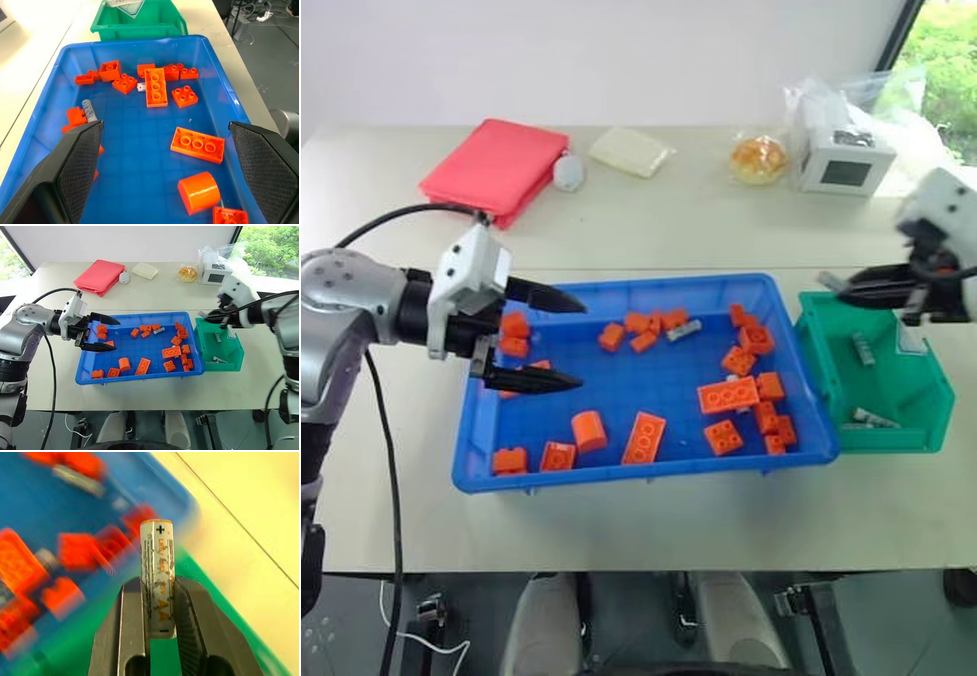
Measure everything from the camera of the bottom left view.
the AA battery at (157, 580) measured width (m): 0.013
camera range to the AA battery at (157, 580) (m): 0.092
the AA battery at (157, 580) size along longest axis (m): 0.048
